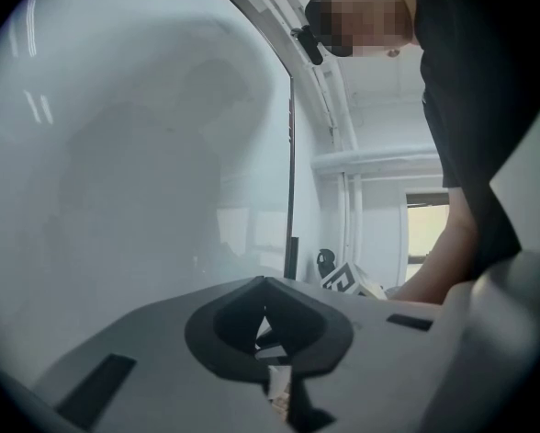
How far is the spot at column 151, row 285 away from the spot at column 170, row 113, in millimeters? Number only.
163
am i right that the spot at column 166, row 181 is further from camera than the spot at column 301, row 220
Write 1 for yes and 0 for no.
0
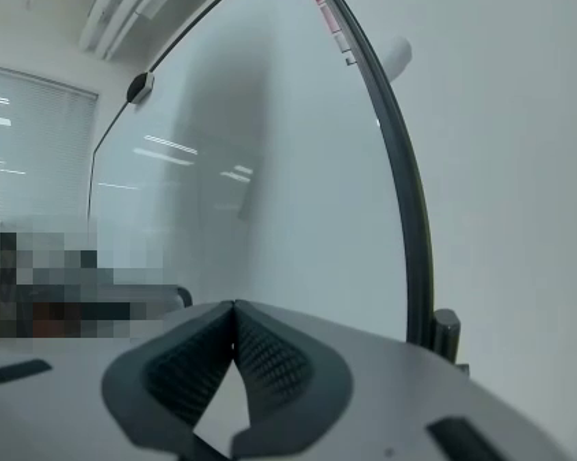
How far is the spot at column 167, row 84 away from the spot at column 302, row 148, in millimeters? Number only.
400
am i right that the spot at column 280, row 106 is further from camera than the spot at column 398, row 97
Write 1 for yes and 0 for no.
1
